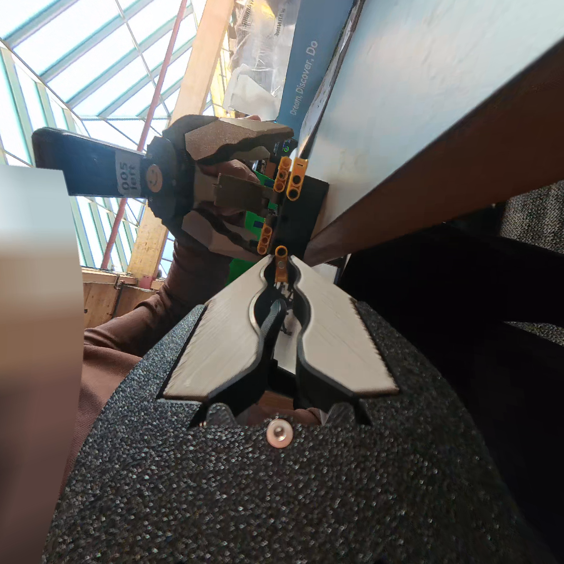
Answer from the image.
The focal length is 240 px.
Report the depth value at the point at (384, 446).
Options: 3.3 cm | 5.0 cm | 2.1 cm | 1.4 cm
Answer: 5.0 cm
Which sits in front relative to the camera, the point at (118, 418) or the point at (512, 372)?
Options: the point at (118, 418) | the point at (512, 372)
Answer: the point at (118, 418)
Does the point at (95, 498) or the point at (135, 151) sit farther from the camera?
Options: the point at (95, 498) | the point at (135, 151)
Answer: the point at (135, 151)
